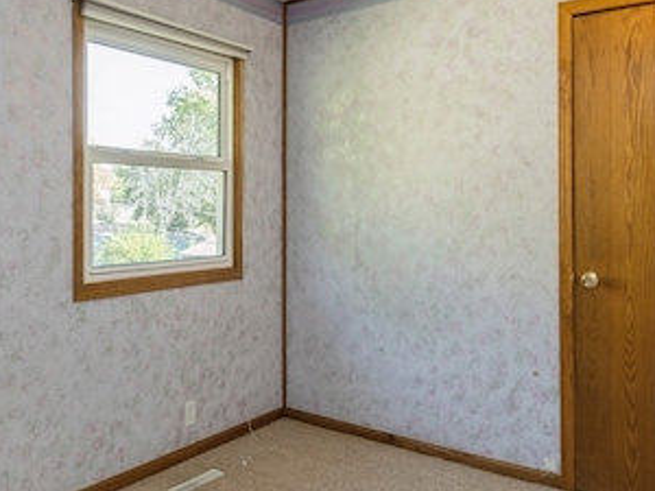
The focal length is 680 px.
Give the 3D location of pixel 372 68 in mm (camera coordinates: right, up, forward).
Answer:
(224, 953, 3653)

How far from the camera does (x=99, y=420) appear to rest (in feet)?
9.40

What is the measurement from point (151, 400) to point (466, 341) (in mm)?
1536

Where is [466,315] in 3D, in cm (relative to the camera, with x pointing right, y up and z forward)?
(65, -33, 342)

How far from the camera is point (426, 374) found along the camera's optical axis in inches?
140

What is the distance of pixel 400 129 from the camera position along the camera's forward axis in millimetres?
3579

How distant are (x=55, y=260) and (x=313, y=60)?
1953 mm

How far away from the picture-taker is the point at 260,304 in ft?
12.6

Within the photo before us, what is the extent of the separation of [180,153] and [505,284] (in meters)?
1.68

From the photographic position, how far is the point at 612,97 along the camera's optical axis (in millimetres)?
3010

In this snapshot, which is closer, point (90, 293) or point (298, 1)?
point (90, 293)

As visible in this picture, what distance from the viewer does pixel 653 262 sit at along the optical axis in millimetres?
2971

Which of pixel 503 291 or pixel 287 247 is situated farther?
pixel 287 247

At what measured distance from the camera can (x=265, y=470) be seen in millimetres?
3287

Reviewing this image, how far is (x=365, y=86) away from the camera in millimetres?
3681

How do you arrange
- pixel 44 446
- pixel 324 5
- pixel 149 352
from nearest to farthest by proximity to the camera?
pixel 44 446, pixel 149 352, pixel 324 5

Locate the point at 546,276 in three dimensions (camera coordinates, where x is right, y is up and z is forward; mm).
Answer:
(957, -129, 3199)

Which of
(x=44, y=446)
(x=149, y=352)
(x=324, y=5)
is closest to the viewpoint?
(x=44, y=446)

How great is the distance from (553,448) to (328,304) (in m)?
1.32

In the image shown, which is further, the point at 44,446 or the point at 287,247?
the point at 287,247

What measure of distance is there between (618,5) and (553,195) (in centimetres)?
83

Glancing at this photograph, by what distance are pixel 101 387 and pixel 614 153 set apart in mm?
2397

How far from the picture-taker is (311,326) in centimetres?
396
